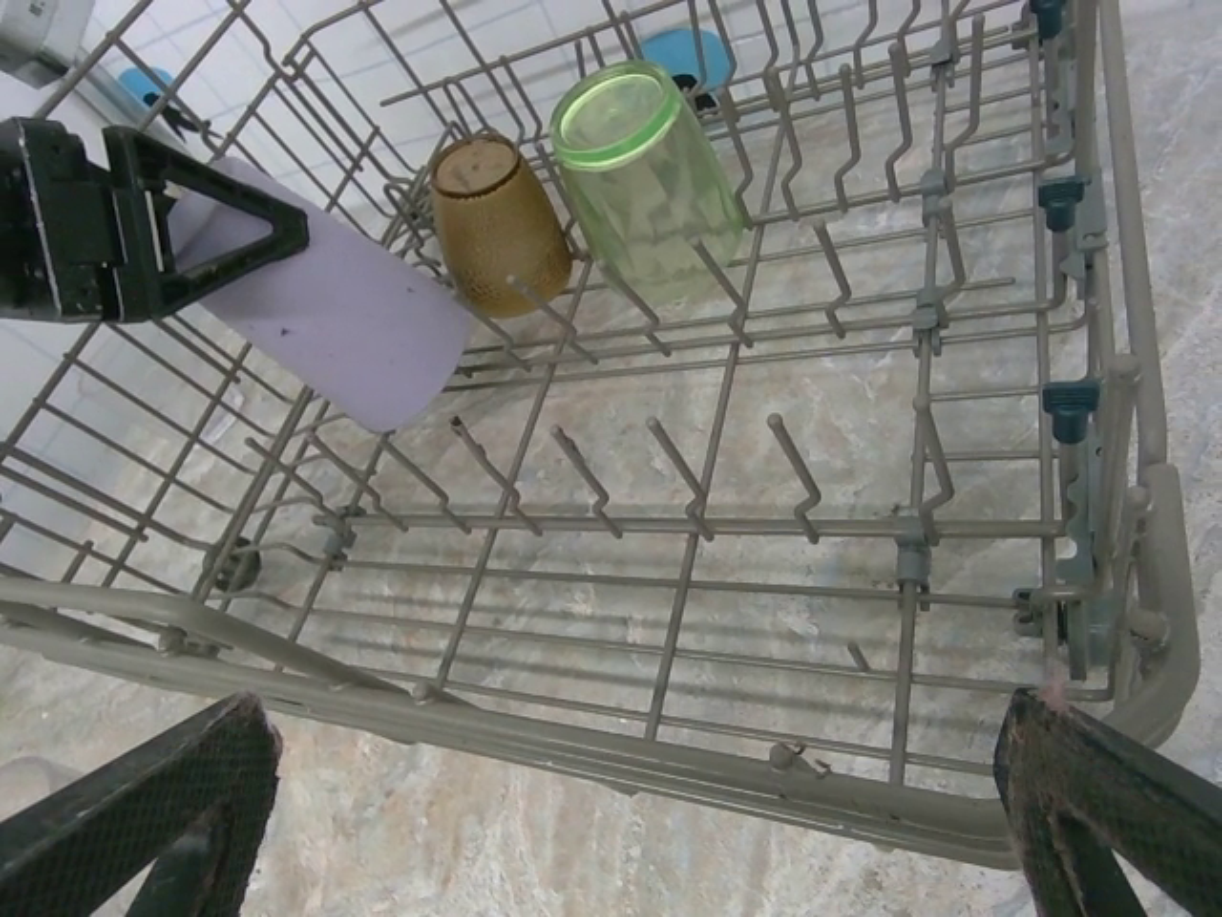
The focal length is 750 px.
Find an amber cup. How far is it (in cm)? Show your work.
Location: (497, 218)
Edges: (452, 143), (535, 309)
Span in the image = sqrt((535 - 452)**2 + (309 - 143)**2) = 186 px
Real span ~ 9.8 cm
Distance = focal length * real span / span in the image = 750 * 9.8 / 186 = 39.5 cm
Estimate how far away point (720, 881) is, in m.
0.27
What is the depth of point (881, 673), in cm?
28.4
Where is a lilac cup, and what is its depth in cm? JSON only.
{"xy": [346, 314], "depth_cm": 33.9}
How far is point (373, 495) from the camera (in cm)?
39.7
